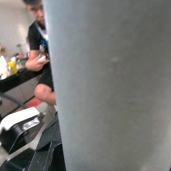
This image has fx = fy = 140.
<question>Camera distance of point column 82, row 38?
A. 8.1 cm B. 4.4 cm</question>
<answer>B.</answer>
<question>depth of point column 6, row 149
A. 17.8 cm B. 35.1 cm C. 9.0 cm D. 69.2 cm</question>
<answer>A.</answer>
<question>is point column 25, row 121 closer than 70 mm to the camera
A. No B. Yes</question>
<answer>A.</answer>
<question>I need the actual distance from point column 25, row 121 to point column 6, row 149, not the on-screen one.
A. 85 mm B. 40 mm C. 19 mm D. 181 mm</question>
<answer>B.</answer>
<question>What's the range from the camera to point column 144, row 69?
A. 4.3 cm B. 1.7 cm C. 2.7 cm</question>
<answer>A.</answer>
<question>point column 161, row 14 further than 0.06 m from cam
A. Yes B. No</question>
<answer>B.</answer>
